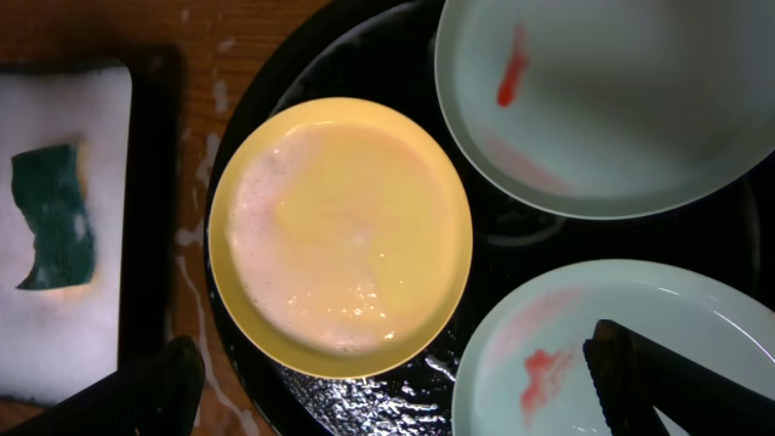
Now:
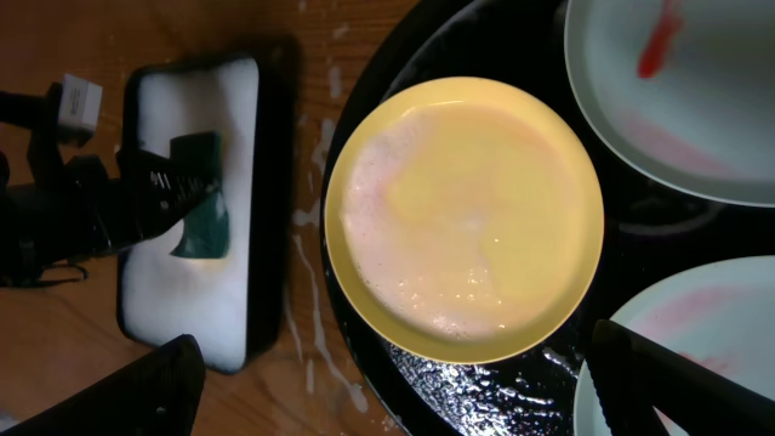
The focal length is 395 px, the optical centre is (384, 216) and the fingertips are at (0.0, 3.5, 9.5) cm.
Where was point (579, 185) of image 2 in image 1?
[451, 202]
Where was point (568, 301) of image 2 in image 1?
[444, 310]
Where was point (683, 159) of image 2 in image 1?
[534, 179]
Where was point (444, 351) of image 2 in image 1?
[333, 367]
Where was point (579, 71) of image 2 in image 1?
[448, 97]
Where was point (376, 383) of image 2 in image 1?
[266, 408]
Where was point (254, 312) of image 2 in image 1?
[127, 342]
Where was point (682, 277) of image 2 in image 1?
[536, 282]
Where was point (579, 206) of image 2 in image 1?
[452, 222]
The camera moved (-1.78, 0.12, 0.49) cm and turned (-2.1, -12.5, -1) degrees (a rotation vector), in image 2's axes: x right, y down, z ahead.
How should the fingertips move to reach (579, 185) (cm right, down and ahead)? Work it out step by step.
Same point in image 1: (451, 202)
Lens distortion: small
With the camera's turn undone = (451, 202) rotated by (2.1, 12.5, 1) degrees = (545, 188)
Disparity in x = 545 − 579 = -34 px
Pixels from centre = 545 − 384 = 161 px
Depth = (focal length × move right − pixels from centre × move ahead) ÷ disparity = (395 × (-1.78) − 161 × 0.49) ÷ (-34) = (-703.1 − 78.89) ÷ (-34) = -781.99 ÷ (-34) = 23.0 cm
Right of the camera = (x − centre x) × depth ÷ focal length = (579 − 384) × 23.0 ÷ 395 = 11.4 cm
Down from the camera = (y − centre y) × depth ÷ focal length = (185 − 216) × 23.0 ÷ 395 = -1.8 cm
Offset = (right, down, depth) − fingertips = (11.4, -1.8, 23.0) − (0.0, 3.5, 9.5) = (11.4, -5.3, 13.5) cm
Between the fingers? no
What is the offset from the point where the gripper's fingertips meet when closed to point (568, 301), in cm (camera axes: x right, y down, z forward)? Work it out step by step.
Same point in image 1: (444, 310)
Lens distortion: small
With the camera's turn undone = (444, 310) rotated by (2.1, 12.5, 1) degrees = (534, 302)
Disparity in x = 534 − 568 = -34 px
Pixels from centre = 534 − 384 = 150 px
Depth = (focal length × move right − pixels from centre × move ahead) ÷ disparity = (395 × (-1.78) − 150 × 0.49) ÷ (-34) = (-703.1 − 73.5) ÷ (-34) = -776.6 ÷ (-34) = 22.8 cm
Right of the camera = (x − centre x) × depth ÷ focal length = (568 − 384) × 22.8 ÷ 395 = 10.6 cm
Down from the camera = (y − centre y) × depth ÷ focal length = (301 − 216) × 22.8 ÷ 395 = 4.9 cm
Offset = (right, down, depth) − fingertips = (10.6, 4.9, 22.8) − (0.0, 3.5, 9.5) = (10.6, 1.4, 13.3) cm
Between the fingers? no
